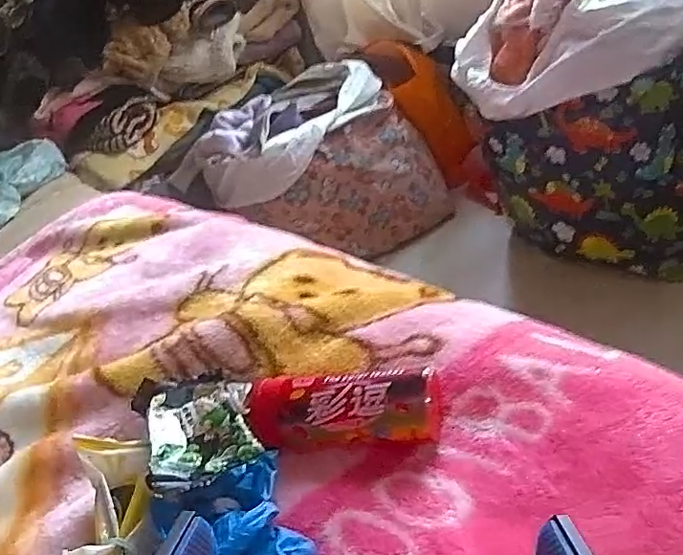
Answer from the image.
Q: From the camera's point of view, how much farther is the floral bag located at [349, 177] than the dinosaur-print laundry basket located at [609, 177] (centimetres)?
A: 37.8 centimeters
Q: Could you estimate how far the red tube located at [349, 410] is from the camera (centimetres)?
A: 26.6 centimeters
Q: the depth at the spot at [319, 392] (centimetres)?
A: 27.5 centimeters
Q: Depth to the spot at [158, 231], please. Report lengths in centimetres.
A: 63.5 centimeters
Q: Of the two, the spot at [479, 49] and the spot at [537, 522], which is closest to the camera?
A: the spot at [537, 522]
